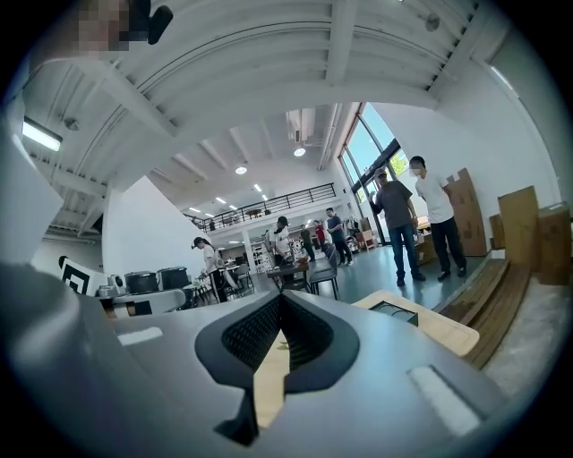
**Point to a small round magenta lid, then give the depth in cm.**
This photo doesn't show any small round magenta lid.

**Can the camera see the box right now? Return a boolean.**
True

